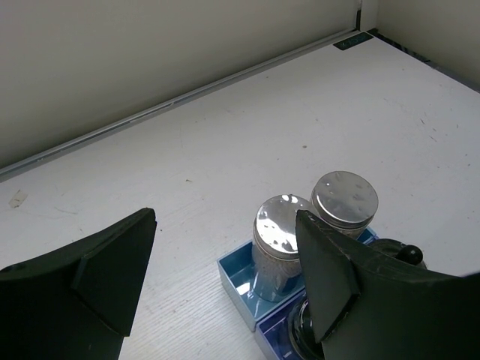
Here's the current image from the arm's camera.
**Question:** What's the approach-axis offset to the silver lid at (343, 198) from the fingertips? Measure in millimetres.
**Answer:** 76 mm

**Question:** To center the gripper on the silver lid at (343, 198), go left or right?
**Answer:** Right

